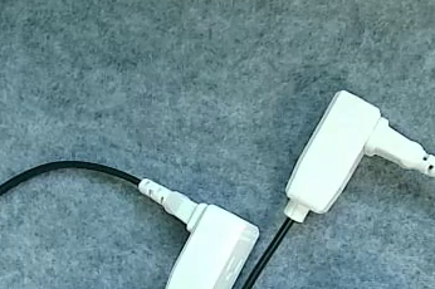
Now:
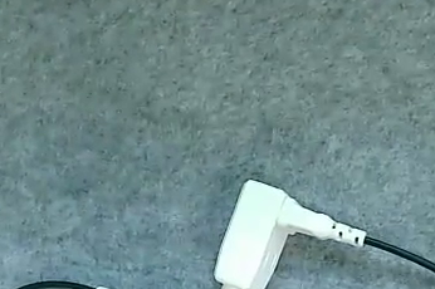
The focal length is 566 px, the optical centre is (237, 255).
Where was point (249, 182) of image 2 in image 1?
[342, 93]
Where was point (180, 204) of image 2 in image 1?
[245, 98]
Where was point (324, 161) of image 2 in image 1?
[418, 79]
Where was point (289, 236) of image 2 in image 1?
[365, 157]
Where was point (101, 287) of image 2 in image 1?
[147, 179]
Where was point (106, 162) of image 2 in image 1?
[161, 33]
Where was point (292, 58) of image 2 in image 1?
out of view
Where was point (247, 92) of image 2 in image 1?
out of view
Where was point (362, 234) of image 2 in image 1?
out of view
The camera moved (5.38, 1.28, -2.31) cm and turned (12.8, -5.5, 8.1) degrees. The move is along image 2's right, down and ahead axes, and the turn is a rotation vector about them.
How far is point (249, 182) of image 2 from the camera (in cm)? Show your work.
Match in image 1: (342, 93)
Lens distortion: small
Without the rotation = (342, 93) rotated by (-12.8, 5.5, -8.1) degrees = (379, 205)
Disparity in x = 379 − 249 = 130 px
Pixels from centre = 379 − 237 = 142 px
Depth = (focal length × move right − pixels from centre × move ahead) ÷ disparity = (566 × 5.38 − 142 × (-2.31)) ÷ 130 = (3045.08 − (-328.02)) ÷ 130 = 3373.1 ÷ 130 = 25.9 cm
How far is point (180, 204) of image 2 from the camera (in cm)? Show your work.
Match in image 1: (245, 98)
Lens distortion: small
Without the rotation = (245, 98) rotated by (-12.8, 5.5, -8.1) degrees = (286, 224)
Disparity in x = 286 − 180 = 106 px
Pixels from centre = 286 − 237 = 49 px
Depth = (focal length × move right − pixels from centre × move ahead) ÷ disparity = (566 × 5.38 − 49 × (-2.31)) ÷ 106 = (3045.08 − (-113.19)) ÷ 106 = 3158.27 ÷ 106 = 29.8 cm
